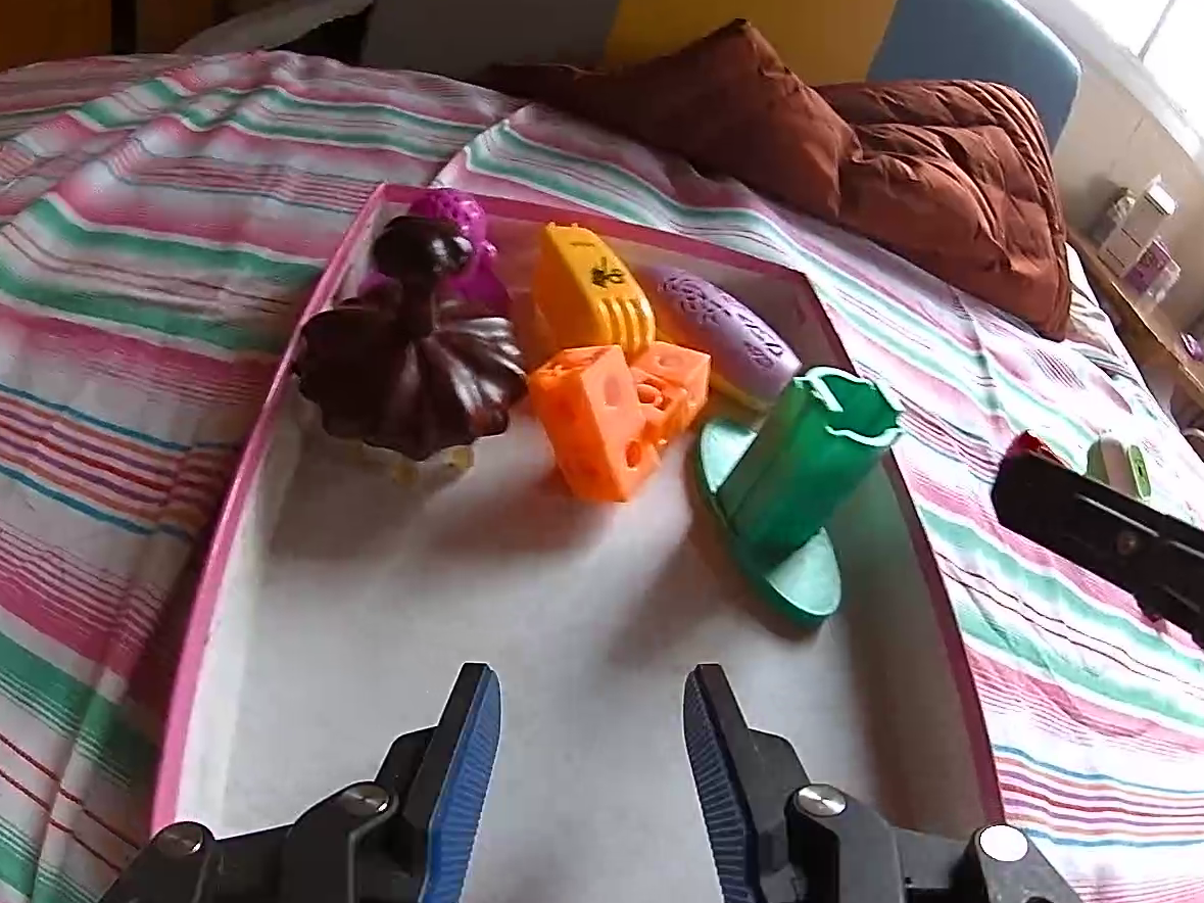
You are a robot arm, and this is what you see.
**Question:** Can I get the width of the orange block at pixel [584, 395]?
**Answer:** 2.7 cm

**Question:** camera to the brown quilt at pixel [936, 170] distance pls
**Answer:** 38.9 cm

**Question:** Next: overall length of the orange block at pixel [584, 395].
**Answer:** 4.3 cm

